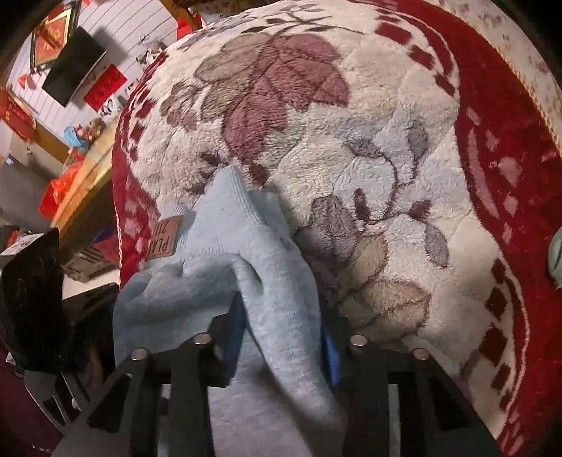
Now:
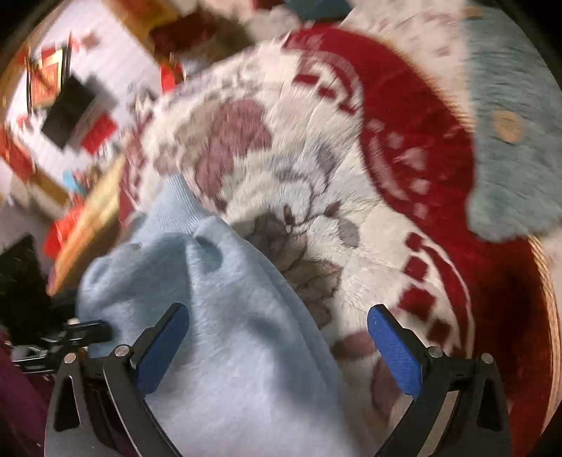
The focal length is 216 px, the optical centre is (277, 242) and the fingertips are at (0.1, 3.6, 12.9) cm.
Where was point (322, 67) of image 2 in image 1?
[411, 27]
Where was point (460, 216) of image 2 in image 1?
[542, 253]
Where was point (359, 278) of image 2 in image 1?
[446, 312]
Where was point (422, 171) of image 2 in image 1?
[514, 188]
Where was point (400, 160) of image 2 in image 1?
[495, 167]
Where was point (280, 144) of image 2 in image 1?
[361, 102]
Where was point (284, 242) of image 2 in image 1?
[354, 244]
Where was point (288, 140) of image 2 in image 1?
[373, 101]
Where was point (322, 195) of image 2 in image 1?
[409, 187]
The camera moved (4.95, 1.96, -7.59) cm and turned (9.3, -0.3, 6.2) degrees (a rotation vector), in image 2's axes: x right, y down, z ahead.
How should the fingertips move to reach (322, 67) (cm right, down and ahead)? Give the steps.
Same point in image 1: (411, 27)
Lens distortion: too large to triangulate
Depth by eye ≈ 19.8 cm
Right of the camera ≈ 5.5 cm
Down from the camera ≈ -21.7 cm
From the fingertips = (right, down, depth) - fingertips = (5.5, -21.7, 19.8) - (0.1, 3.6, 12.9) = (5.4, -25.3, 6.9) cm
If I closed now, would that point be between the fingertips? no
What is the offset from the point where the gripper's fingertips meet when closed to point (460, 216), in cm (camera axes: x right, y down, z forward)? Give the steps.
Same point in image 1: (542, 253)
Lens distortion: too large to triangulate
Depth by eye ≈ 14.2 cm
Right of the camera ≈ 16.6 cm
Down from the camera ≈ -2.3 cm
From the fingertips = (right, down, depth) - fingertips = (16.6, -2.3, 14.2) - (0.1, 3.6, 12.9) = (16.5, -5.9, 1.3) cm
If I closed now, would that point be between the fingertips? no
